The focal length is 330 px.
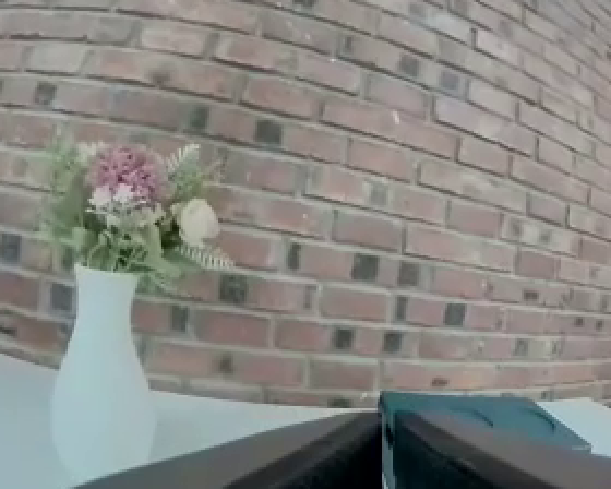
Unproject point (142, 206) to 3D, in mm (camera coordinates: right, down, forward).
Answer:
(-127, -29, 257)

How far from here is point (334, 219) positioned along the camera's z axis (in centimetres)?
52.0

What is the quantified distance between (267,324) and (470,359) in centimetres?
38.5

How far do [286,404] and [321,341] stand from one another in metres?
0.123

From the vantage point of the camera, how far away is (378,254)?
0.530 m

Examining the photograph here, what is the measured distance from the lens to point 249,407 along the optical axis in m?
0.489

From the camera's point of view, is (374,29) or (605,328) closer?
(374,29)

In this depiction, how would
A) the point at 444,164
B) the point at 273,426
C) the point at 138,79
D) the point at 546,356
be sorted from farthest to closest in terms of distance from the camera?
the point at 546,356 > the point at 444,164 > the point at 138,79 > the point at 273,426

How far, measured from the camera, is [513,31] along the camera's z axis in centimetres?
54.9

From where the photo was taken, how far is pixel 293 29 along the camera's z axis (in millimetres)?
503

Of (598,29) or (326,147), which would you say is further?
(598,29)

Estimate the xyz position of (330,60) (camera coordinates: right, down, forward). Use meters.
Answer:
(0.030, -0.305, 0.511)

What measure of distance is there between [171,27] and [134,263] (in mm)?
414

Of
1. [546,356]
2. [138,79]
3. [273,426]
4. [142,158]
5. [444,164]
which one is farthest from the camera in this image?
[546,356]

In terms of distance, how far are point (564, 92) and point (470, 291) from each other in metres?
0.525

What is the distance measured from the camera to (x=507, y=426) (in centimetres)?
33.1

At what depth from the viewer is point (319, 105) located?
512mm

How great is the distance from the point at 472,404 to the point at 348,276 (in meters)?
0.274

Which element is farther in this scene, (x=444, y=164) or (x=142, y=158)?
(x=444, y=164)

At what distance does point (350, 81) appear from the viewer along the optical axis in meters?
0.516

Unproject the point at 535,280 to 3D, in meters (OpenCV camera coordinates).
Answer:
(0.470, 0.074, 0.570)

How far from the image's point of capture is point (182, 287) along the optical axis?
499 mm

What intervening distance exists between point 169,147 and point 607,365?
1108 millimetres
